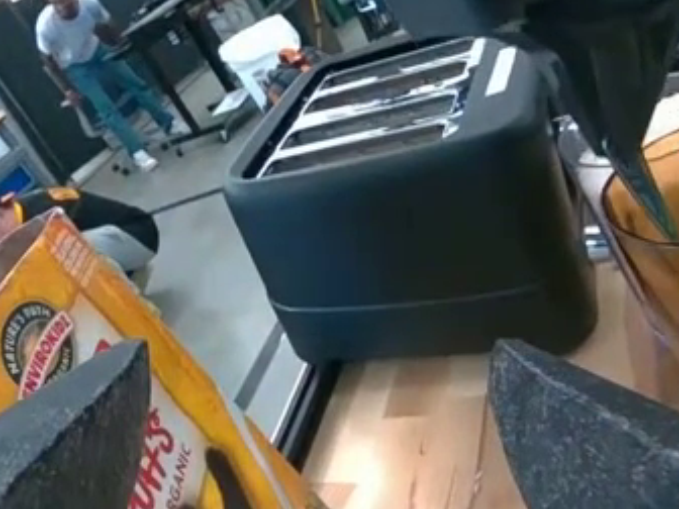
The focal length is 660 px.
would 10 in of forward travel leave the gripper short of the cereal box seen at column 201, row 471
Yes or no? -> no
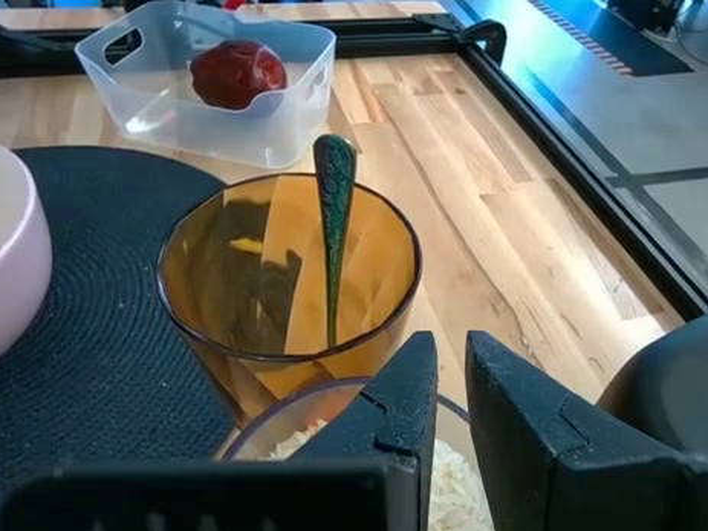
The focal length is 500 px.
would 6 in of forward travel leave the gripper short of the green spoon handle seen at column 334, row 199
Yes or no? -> no
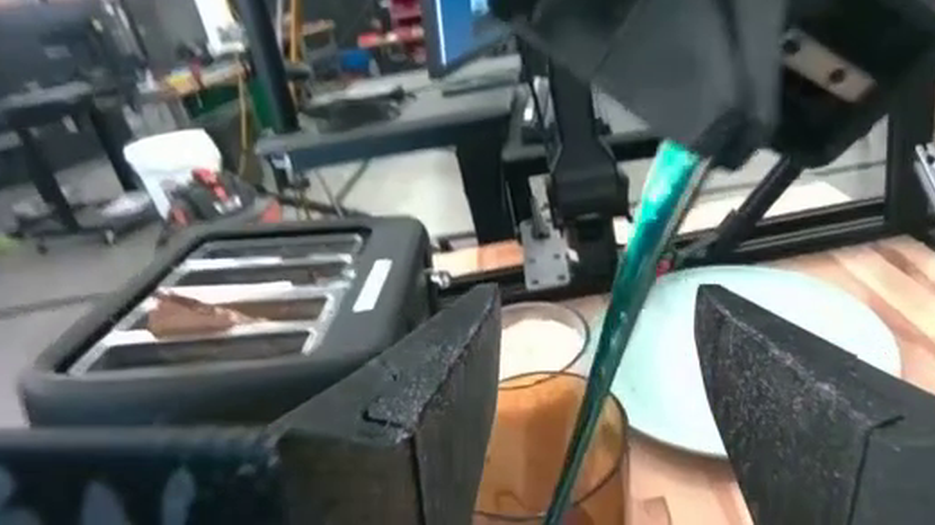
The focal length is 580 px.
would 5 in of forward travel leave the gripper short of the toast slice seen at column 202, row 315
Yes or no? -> yes
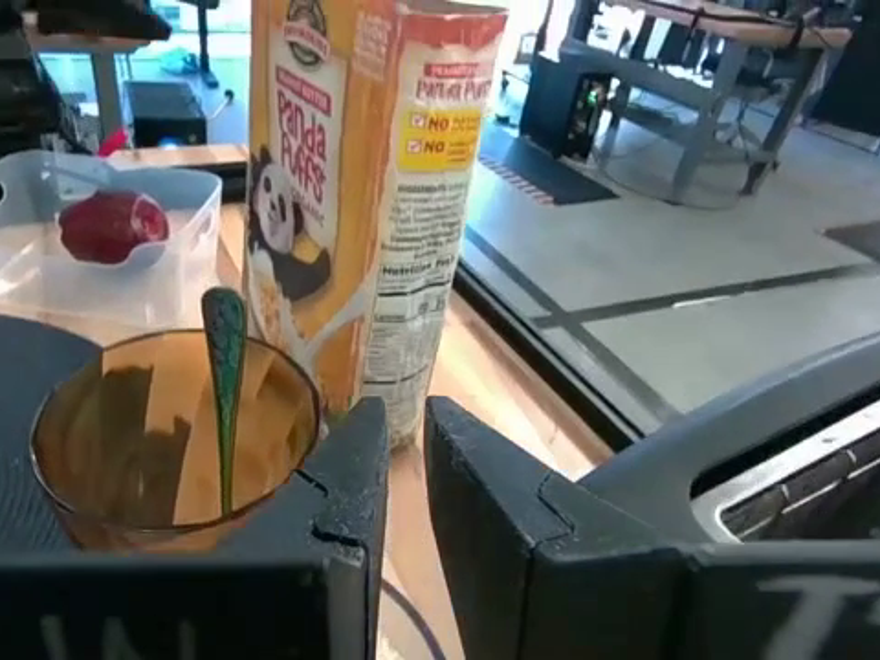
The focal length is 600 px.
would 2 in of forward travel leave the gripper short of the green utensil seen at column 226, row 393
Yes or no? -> yes
